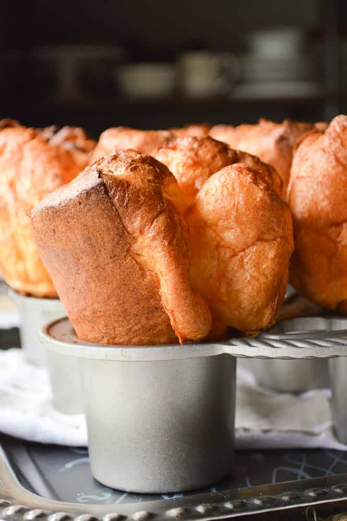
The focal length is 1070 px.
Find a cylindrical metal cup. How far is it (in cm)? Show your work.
Position in the image: (154, 416)
Endpoints: (41, 336), (232, 463)
Apparent size = √((232 - 41)² + (463 - 336)²) = 229 px
Real size ≈ 10.9 cm
Distance from the camera = focal length × real size / apparent size = 1070 × 10.9 / 229 = 50.9 cm
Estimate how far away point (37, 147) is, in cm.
64.5
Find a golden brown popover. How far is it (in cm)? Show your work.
Position in the image: (233, 231)
Endpoints: (206, 137), (261, 328)
Apparent size = √((261 - 206)² + (328 - 137)²) = 199 px
Real size ≈ 9.3 cm
Distance from the camera = focal length × real size / apparent size = 1070 × 9.3 / 199 = 50.0 cm
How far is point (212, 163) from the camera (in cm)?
52.8
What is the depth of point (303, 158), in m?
0.547
